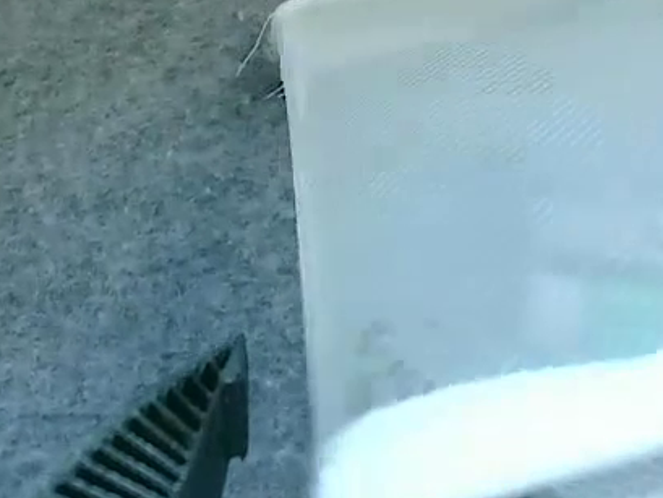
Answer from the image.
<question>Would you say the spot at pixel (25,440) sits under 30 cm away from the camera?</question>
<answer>Yes</answer>
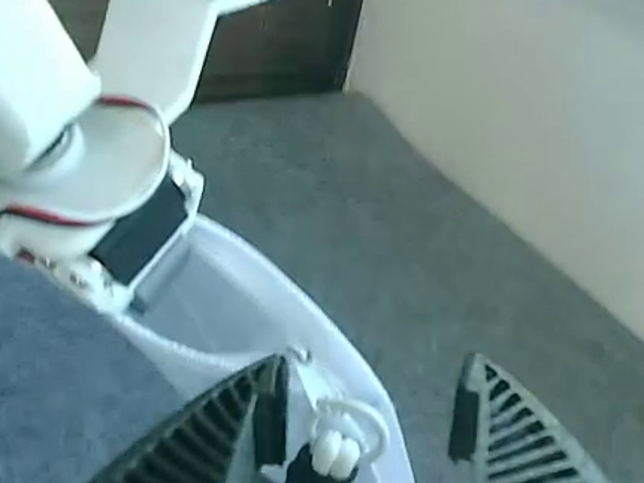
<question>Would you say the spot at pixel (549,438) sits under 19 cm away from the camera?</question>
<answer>Yes</answer>
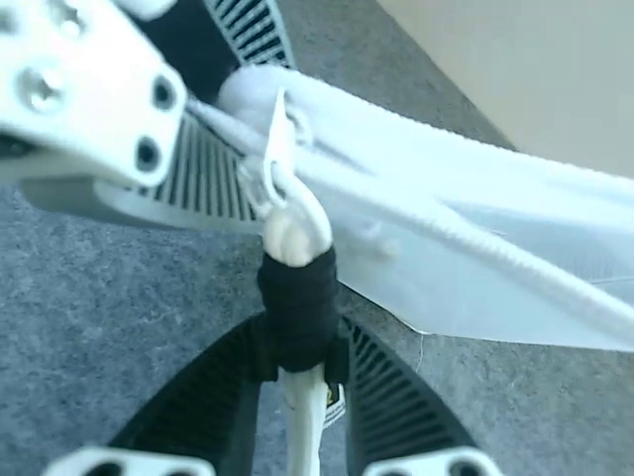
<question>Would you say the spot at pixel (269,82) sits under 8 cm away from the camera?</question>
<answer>No</answer>
